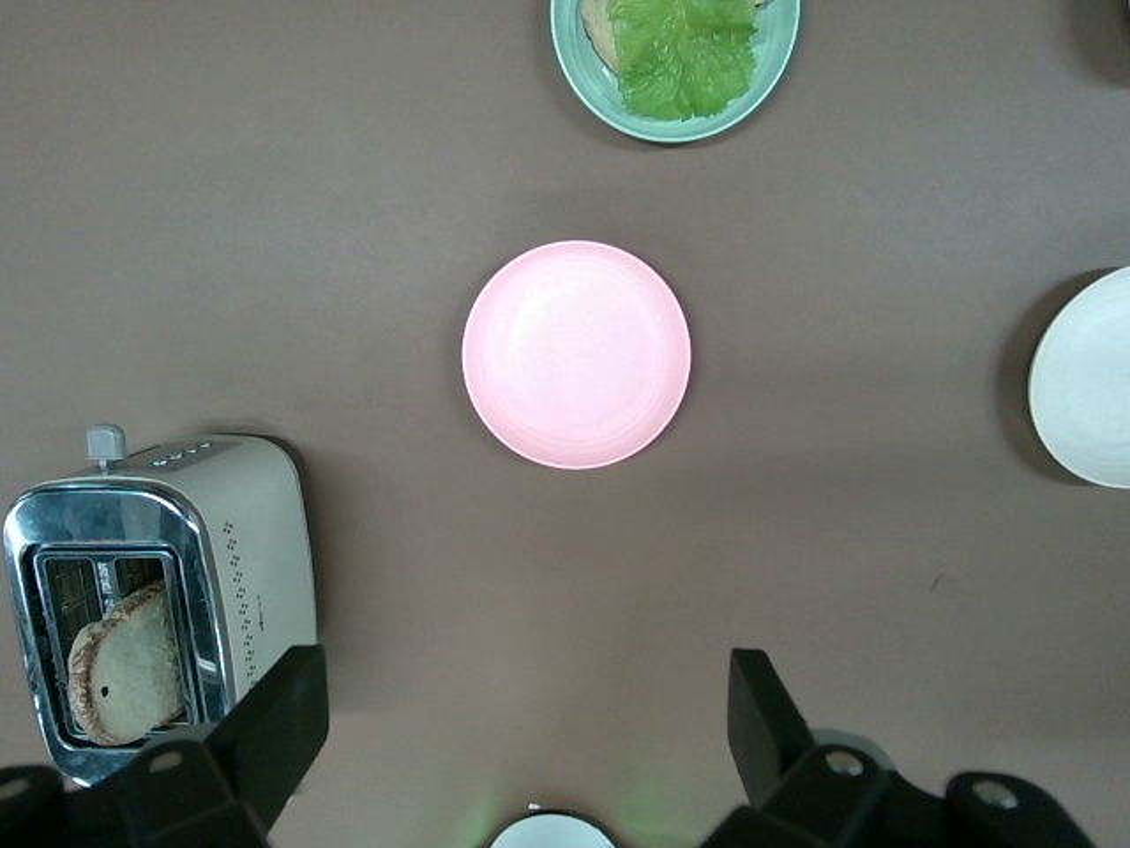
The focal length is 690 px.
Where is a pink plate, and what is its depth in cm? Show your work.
Pixel: (574, 340)
Edge pixels: (496, 435), (656, 275)
Size in pixels = sqrt((656 - 496)**2 + (435 - 275)**2) = 226 px
Actual size ~ 20.1 cm
Depth = focal length * actual size / size in pixels = 690 * 20.1 / 226 = 61.4 cm
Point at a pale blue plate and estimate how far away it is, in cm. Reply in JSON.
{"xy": [594, 83], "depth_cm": 56.5}
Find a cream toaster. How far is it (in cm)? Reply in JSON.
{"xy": [198, 513], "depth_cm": 49.0}
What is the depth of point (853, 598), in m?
0.661
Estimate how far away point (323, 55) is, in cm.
57.8
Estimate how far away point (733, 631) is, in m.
0.672
